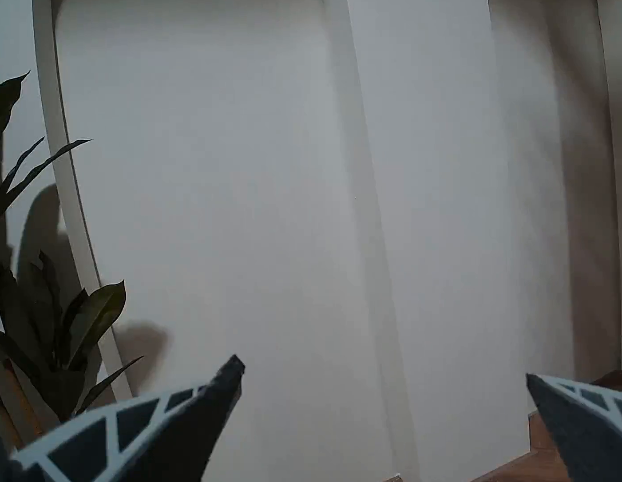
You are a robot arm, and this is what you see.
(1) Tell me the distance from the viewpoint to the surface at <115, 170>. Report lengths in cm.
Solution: 126.9 centimetres
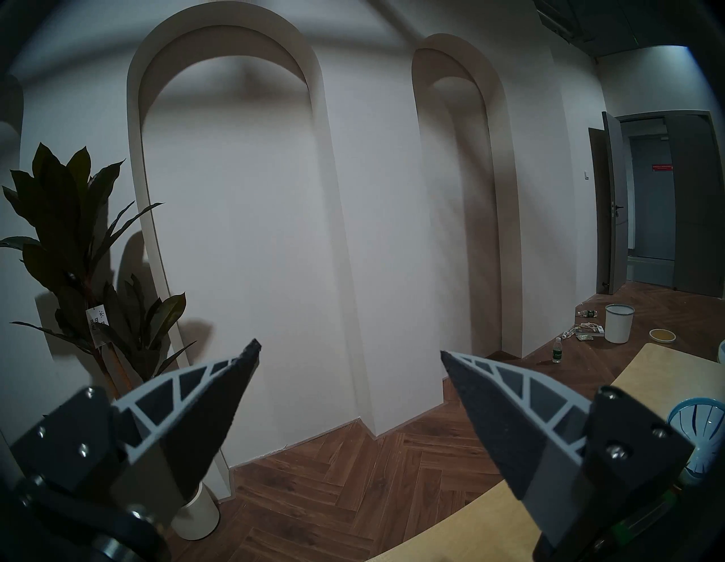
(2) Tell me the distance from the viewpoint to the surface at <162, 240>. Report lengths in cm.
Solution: 112.0 centimetres
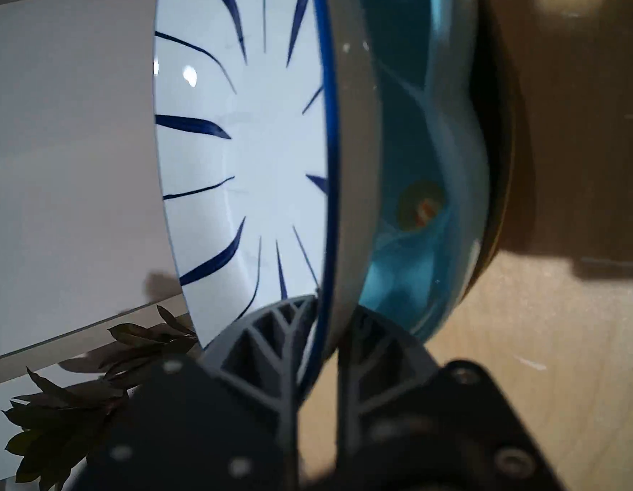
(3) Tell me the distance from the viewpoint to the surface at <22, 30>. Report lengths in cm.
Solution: 88.6 centimetres
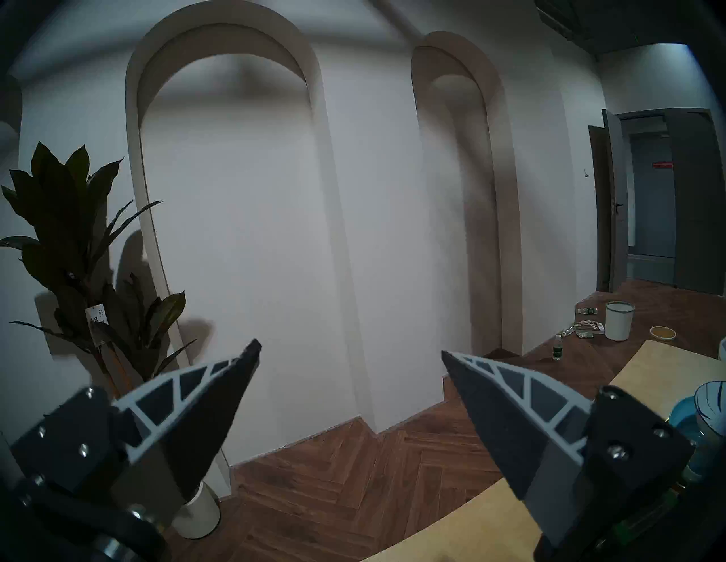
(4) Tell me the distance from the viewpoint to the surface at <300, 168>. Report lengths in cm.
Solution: 133.1 centimetres
